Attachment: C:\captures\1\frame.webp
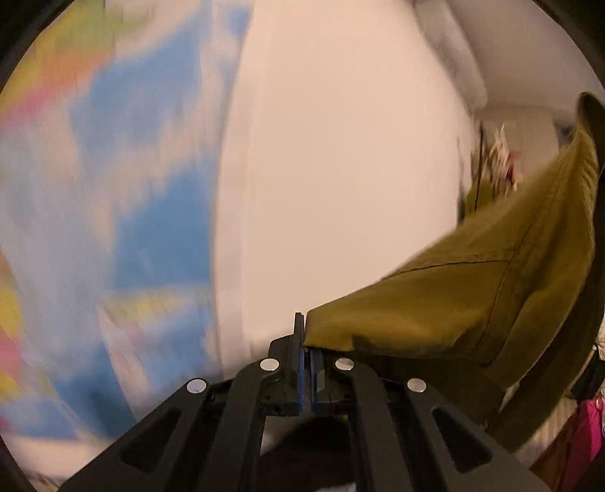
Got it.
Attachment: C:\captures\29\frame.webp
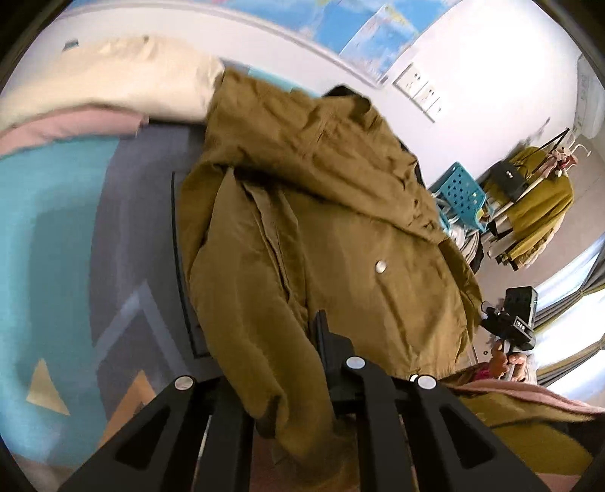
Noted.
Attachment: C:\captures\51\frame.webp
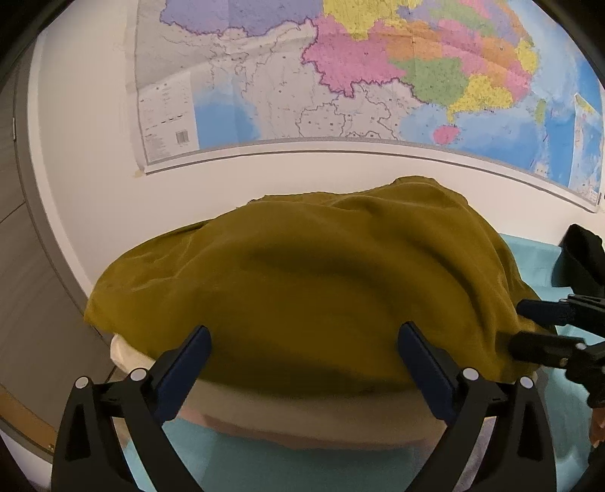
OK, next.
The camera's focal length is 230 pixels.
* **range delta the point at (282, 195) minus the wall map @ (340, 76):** 4.1 in
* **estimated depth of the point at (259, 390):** 4.8 in
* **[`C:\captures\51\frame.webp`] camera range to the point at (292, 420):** 4.7 in
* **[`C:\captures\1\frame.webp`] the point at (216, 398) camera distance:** 2.5 in
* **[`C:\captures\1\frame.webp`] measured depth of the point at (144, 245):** 4.2 in
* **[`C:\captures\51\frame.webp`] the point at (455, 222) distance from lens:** 5.9 in
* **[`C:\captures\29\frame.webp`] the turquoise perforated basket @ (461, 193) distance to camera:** 32.4 in
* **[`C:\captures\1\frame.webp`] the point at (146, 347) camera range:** 4.7 in
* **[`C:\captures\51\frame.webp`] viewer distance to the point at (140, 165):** 15.0 in
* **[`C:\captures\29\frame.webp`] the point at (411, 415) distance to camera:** 2.4 in
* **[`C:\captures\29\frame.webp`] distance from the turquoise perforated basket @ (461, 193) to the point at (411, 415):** 42.3 in
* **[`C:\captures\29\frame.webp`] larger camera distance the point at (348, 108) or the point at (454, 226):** the point at (454, 226)
